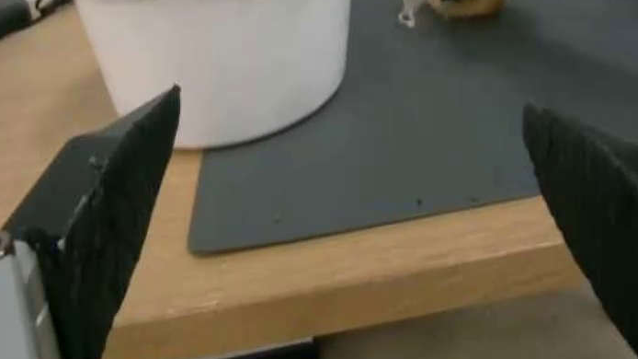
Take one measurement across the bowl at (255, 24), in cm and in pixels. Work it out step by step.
Real size ≈ 17.7 cm
Opposite edges: (100, 63), (350, 1)
Size in pixels = √((350 − 100)² + (63 − 1)²) = 258 px
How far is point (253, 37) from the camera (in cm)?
27.2
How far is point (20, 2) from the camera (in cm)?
64.5
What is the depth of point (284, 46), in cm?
28.6
